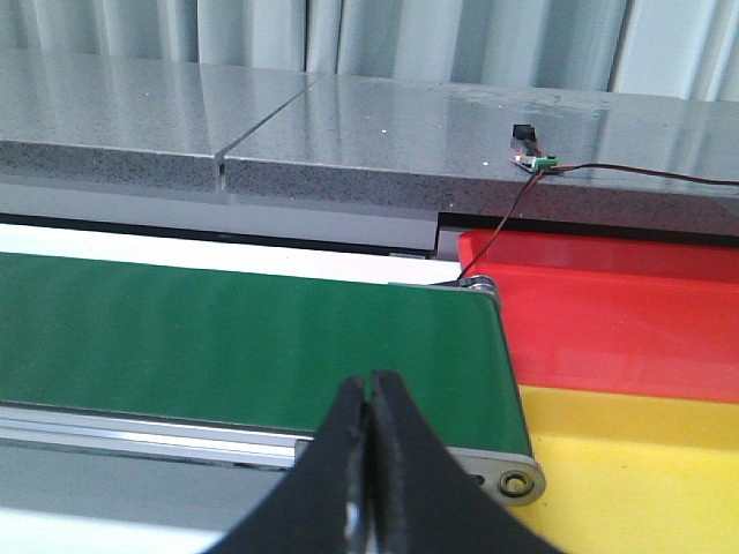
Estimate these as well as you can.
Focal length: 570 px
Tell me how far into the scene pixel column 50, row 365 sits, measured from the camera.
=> Looks like 29.9 centimeters.
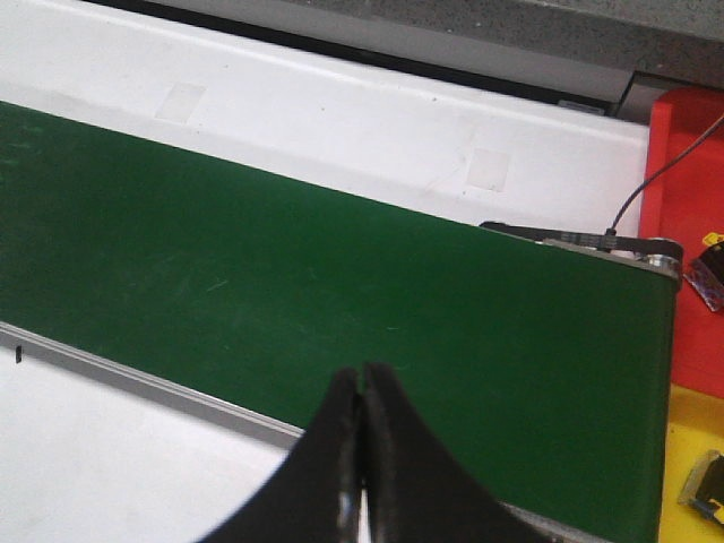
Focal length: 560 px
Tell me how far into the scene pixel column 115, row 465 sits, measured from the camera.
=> Looks like 33.8 centimeters.
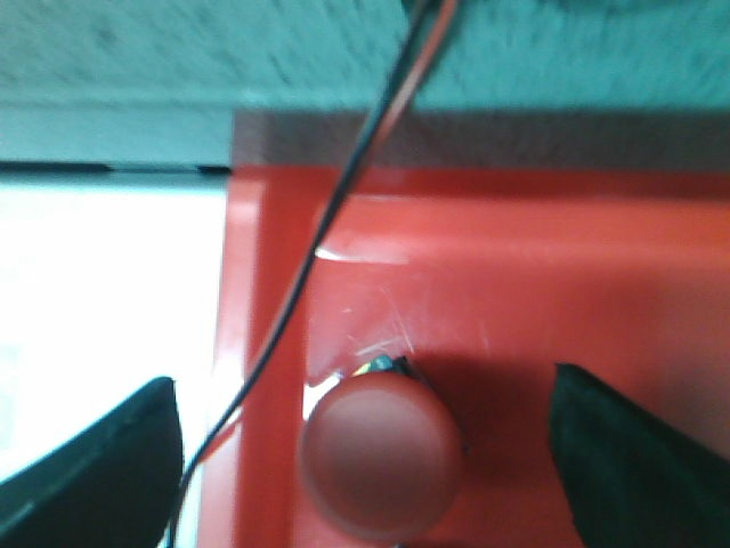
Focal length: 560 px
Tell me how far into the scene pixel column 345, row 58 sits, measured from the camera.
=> Looks like 12.0 centimeters.
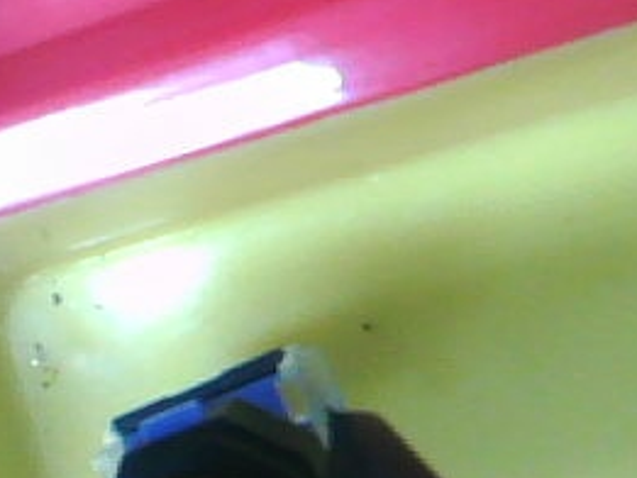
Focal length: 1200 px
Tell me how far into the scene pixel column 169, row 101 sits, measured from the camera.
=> Looks like 15.5 centimeters.
